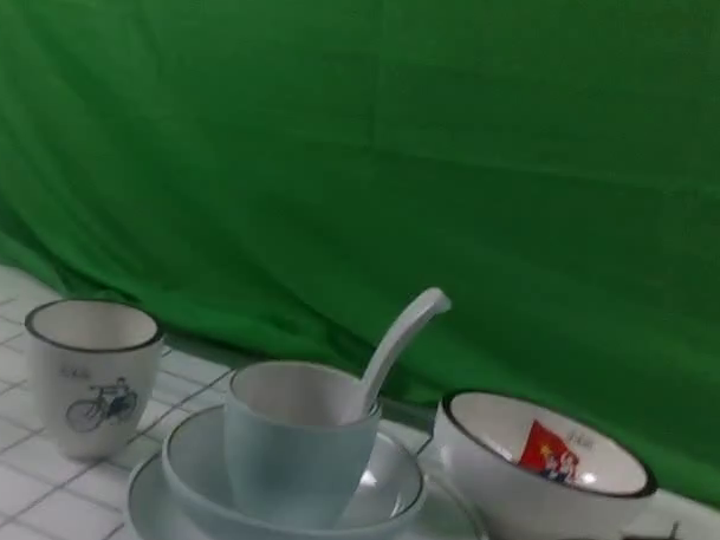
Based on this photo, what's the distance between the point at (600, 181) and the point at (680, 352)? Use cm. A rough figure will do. 11
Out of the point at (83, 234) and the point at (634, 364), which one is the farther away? point at (83, 234)
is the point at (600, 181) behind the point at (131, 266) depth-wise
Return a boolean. false
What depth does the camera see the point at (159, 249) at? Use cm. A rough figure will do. 78
